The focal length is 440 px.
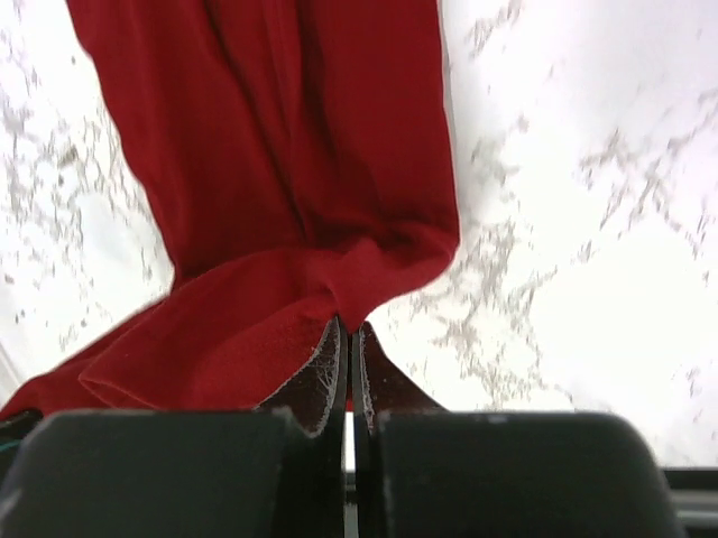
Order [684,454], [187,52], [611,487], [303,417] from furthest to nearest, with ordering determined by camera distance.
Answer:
1. [684,454]
2. [187,52]
3. [303,417]
4. [611,487]

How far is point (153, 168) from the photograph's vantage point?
0.297 m

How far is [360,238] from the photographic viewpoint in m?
0.269

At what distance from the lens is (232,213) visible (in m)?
0.294

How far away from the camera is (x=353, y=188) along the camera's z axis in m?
0.268

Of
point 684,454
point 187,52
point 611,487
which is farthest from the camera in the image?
point 684,454

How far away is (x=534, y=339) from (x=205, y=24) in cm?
28.2

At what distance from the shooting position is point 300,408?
7.8 centimetres

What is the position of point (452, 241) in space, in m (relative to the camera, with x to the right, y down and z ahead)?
(0.058, -0.017, 0.265)

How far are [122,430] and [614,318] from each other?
29.4 cm

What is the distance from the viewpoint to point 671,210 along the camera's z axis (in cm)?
24.0

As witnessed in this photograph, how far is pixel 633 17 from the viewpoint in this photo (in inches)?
8.51

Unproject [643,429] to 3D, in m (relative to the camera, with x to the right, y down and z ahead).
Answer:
(0.190, 0.106, 0.288)

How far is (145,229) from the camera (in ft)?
1.106

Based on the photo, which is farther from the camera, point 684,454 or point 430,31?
point 684,454

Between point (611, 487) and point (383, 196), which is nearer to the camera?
point (611, 487)

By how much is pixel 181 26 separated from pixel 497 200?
217 millimetres

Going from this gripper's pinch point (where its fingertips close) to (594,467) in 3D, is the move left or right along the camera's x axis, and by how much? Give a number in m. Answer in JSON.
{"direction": "right", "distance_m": 0.019}

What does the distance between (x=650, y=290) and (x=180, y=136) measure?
1.001ft

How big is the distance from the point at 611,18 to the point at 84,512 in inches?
10.98

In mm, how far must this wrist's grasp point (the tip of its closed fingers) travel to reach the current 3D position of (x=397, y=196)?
132

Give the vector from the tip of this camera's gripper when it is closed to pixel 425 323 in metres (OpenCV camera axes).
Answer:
(0.049, 0.016, 0.153)

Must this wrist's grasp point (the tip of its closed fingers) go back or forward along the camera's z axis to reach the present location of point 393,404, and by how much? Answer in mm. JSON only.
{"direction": "back", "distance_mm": 68}

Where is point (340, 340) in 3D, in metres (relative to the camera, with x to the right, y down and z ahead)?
(-0.005, 0.020, 0.123)

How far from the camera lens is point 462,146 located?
0.257 m

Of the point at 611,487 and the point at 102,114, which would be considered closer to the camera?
the point at 611,487

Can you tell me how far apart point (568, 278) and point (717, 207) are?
0.083 meters
